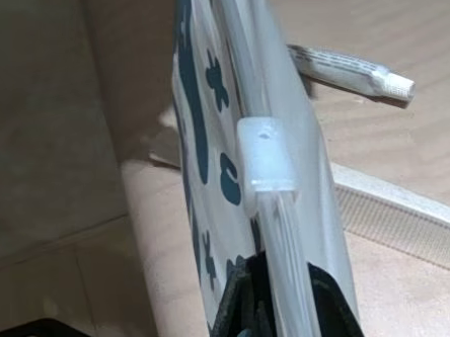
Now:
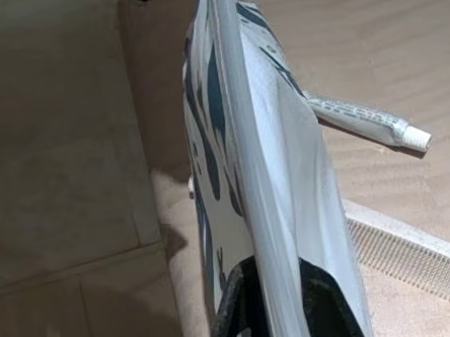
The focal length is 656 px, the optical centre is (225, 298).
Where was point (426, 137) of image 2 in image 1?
[408, 84]
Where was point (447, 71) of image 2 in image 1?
[431, 8]
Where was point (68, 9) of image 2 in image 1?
out of view
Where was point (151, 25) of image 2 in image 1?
out of view
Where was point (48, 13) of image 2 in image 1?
out of view
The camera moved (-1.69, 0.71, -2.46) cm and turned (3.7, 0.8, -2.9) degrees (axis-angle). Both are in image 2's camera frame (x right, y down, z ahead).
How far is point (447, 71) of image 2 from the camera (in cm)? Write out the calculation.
Match in image 1: (431, 8)
Lens distortion: small
Corrected for the turn = (431, 8) rotated by (-3.7, -0.8, 2.9) degrees = (429, 69)
Parallax in x = 429 − 447 = -18 px
Pixels from centre = 429 − 225 = 204 px
Depth = (focal length × move right − pixels from centre × move ahead) ÷ parallax = (656 × (-1.69) − 204 × (-2.46)) ÷ (-18) = (-1108.64 − (-501.84)) ÷ (-18) = -606.8 ÷ (-18) = 33.7 cm
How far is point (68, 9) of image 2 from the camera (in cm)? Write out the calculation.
Match in image 1: out of view, so can't triangulate
Estimated depth ≈ 153.9 cm
